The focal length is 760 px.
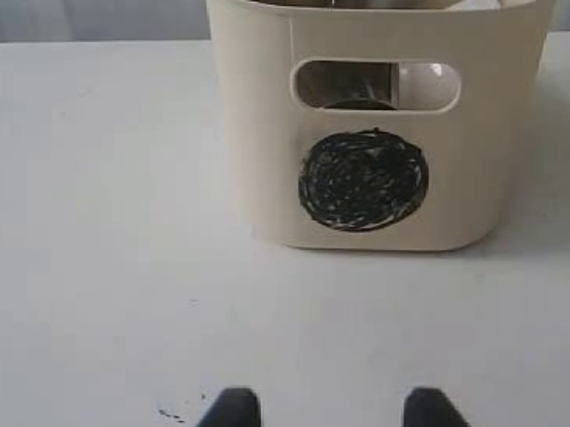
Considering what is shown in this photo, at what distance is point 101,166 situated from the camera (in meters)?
0.52

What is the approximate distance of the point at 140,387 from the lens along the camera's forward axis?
0.35 m

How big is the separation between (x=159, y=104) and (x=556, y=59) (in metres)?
0.35

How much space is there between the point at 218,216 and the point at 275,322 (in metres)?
0.10

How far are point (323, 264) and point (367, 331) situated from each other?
0.194ft

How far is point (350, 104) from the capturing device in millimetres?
377

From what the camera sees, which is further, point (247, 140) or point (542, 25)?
point (247, 140)

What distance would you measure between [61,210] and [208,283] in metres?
0.12

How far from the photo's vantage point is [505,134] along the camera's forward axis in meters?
0.39

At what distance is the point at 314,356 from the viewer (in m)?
0.36

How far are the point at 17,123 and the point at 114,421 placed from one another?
314 mm

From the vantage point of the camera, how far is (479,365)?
1.156 feet

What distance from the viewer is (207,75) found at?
0.65 metres

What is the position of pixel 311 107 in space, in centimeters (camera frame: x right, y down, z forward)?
(1.3, -5.0, 36.4)

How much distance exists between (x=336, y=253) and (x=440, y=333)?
0.272ft

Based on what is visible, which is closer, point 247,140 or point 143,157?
point 247,140

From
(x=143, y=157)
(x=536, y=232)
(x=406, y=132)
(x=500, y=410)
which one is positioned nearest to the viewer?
(x=500, y=410)

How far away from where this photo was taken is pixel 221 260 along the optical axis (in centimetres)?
42.7

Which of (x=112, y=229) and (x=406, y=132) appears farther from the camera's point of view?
(x=112, y=229)

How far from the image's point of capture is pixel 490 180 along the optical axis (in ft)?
1.32

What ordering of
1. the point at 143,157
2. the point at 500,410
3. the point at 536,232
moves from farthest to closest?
the point at 143,157
the point at 536,232
the point at 500,410

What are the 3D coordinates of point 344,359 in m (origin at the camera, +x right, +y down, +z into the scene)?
(0.028, 0.069, 0.358)

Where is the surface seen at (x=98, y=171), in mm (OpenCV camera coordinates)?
(-123, -27, 513)
